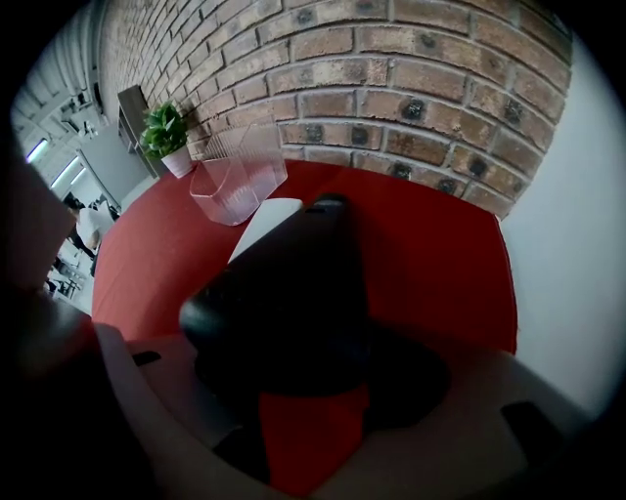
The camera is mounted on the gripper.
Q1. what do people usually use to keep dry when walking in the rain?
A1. an umbrella or a raincoat

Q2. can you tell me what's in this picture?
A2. a fisheye view past a dark gripper shows a red tabletop against a brick wall, with a clear plastic container and a potted plant on it.

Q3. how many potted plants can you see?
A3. there's one potted plant.

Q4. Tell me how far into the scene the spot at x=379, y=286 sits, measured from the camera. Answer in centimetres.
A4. 12.7 cm

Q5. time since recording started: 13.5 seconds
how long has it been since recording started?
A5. 13.5 seconds

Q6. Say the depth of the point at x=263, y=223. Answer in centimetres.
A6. 16.9 cm

